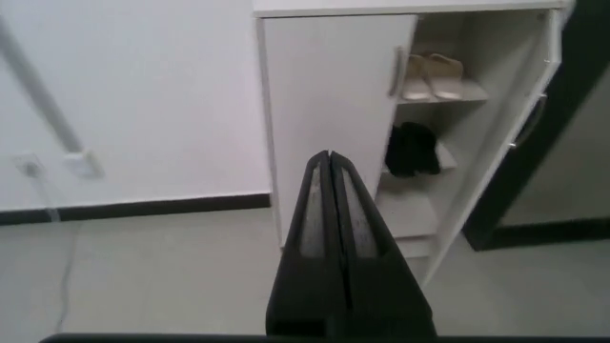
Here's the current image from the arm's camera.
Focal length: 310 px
Depth order question: does point (249, 129) come after point (531, 27) going away from the camera?
Answer:
yes
Of the two, point (221, 192) and point (326, 65), which one is farther back?
Answer:
point (221, 192)
Point (126, 203) and point (249, 129): distance? Round it. Say it as you would aloud.
Answer:
fifty-one centimetres
Work out how far point (221, 192) is from point (326, 65). Round it. Say it as you would aloud.
Answer:
sixty-nine centimetres
